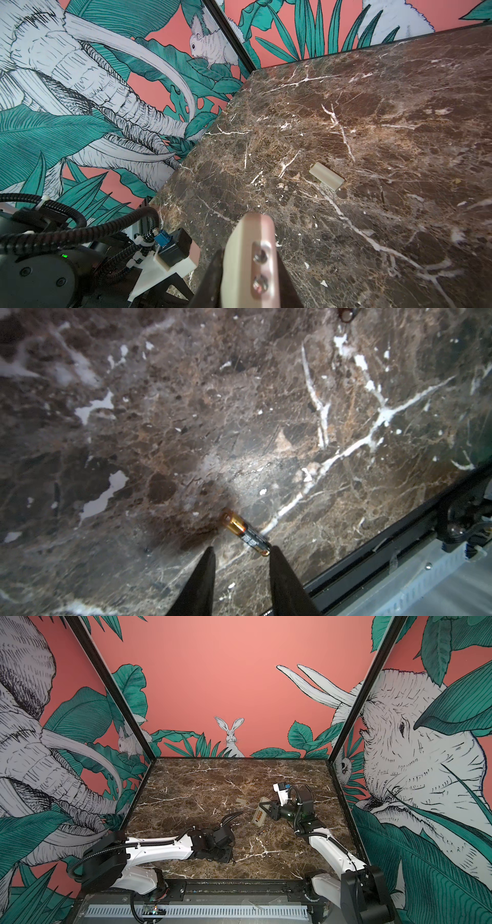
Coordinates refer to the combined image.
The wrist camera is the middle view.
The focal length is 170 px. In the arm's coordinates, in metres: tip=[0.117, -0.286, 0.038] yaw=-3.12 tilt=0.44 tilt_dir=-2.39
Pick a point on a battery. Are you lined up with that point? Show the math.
Battery: at (245, 533)
Where the gripper would land: (228, 532)
Error right in the image ~ 0.011 m
Error up in the image ~ 0.000 m
Image right, in the arm's axes = (cos(yaw), sin(yaw)) = (cos(-3.12), sin(-3.12)) = (-1.000, -0.022)
Image up, in the arm's axes = (-sin(yaw), cos(yaw)) = (0.022, -1.000)
Move = error right * image right + error up * image up = 0.011 * (-1.000, -0.022) + 0.000 * (0.022, -1.000) = (-0.011, 0.000) m
Target = tip + move = (0.117, -0.286) + (-0.011, 0.000) = (0.106, -0.286) m
Length of the move = sqrt((-0.011)**2 + 0.000**2) = 0.011 m
Lined up (within 0.02 m)? 0.011 < 0.02, so yes
